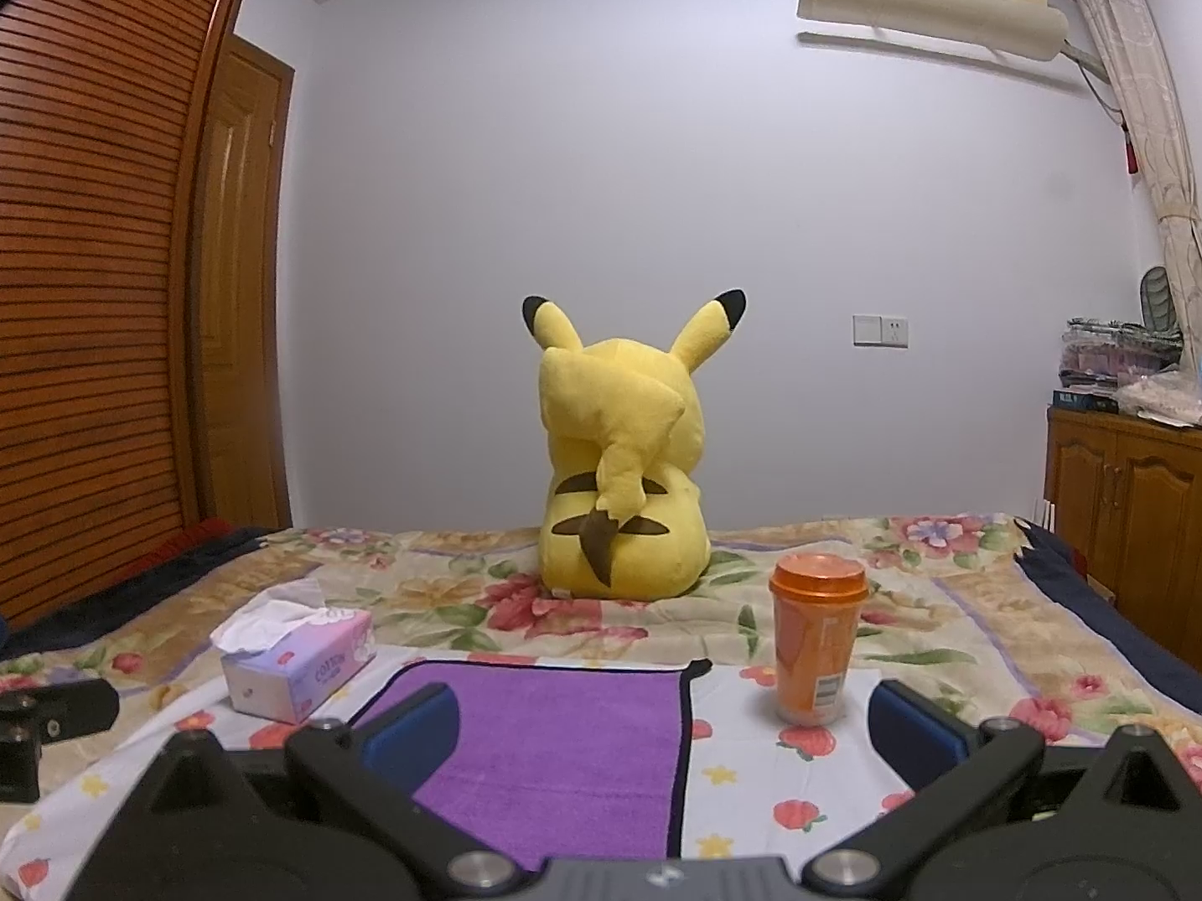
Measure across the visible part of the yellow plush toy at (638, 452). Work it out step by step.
Real size ≈ 35.1 cm
Endpoints: (635, 342), (643, 599)
Apparent size = √((643 − 635)² + (599 − 342)²) = 257 px
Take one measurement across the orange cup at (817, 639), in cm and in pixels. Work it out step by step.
Real size ≈ 6.4 cm
Endpoints: (775, 639), (854, 639)
Apparent size = 854 − 775 = 79 px
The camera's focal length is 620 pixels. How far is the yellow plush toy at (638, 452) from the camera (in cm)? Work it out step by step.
Depth = focal length × real size ÷ apparent size = 620 × 35.1 ÷ 257 = 84.7 cm
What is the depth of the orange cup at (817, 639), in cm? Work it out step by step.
Depth = focal length × real size ÷ apparent size = 620 × 6.4 ÷ 79 = 50.2 cm
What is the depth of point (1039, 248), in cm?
153.7
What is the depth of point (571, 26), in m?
1.441
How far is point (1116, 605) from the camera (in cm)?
133.7
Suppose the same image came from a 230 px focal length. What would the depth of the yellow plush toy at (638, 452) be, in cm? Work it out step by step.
Depth = focal length × real size ÷ apparent size = 230 × 35.1 ÷ 257 = 31.4 cm
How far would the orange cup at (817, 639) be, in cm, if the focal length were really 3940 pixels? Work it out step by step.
Depth = focal length × real size ÷ apparent size = 3940 × 6.4 ÷ 79 = 319.2 cm
